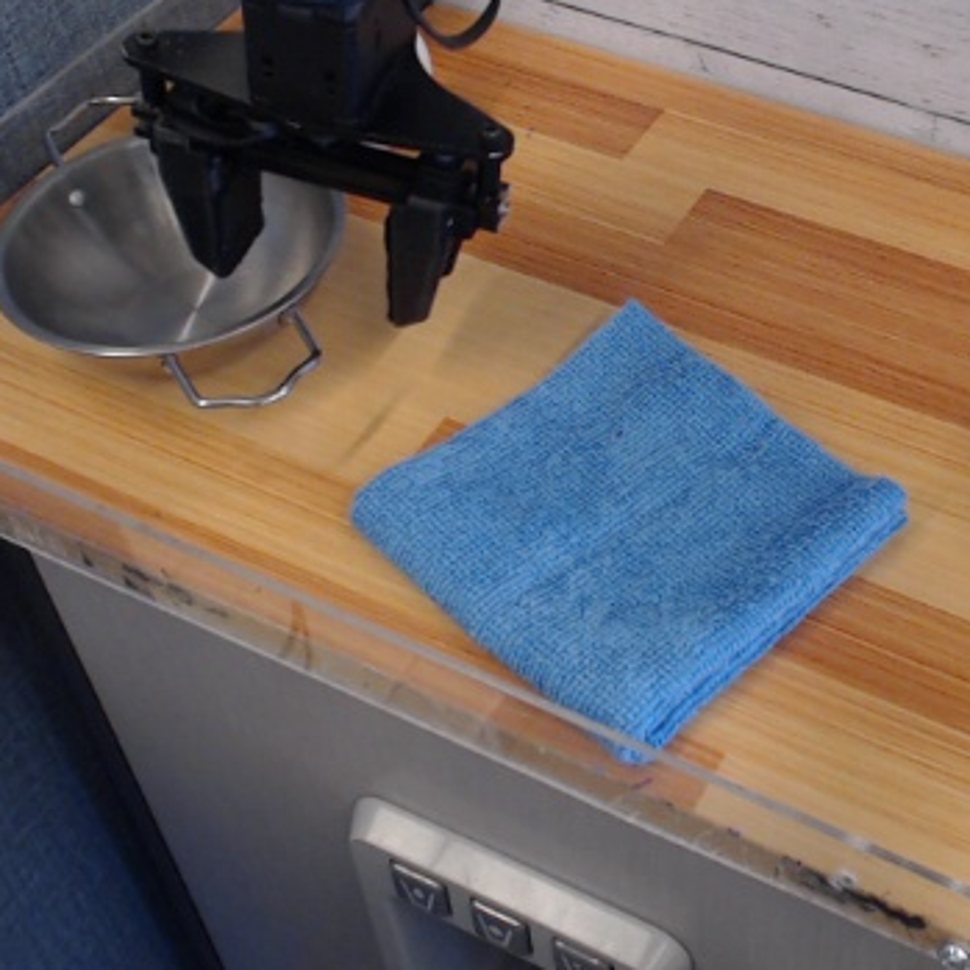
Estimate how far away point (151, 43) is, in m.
0.430
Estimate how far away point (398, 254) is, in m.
0.442
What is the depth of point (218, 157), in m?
0.437
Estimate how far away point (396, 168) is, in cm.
43.9
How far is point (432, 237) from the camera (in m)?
0.434
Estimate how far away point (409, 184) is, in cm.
43.6
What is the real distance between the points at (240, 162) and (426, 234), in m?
0.056
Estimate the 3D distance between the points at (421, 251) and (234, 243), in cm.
6.5
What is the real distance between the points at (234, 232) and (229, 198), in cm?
1.4
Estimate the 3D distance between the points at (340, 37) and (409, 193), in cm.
5.0
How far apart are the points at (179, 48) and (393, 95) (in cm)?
5.6
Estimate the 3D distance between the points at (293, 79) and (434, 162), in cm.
4.2
